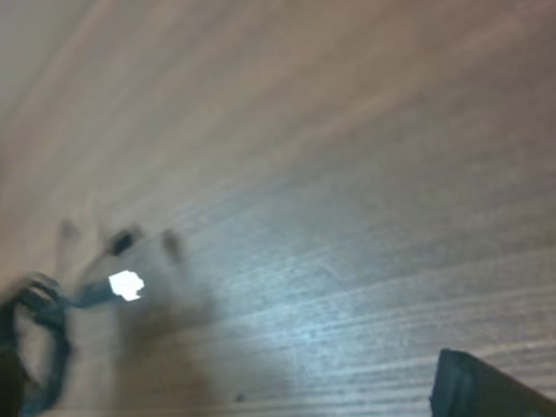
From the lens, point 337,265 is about 22.6 centimetres away.
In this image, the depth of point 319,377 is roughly 21.8 centimetres.
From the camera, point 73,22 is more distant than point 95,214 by 18.8 centimetres.
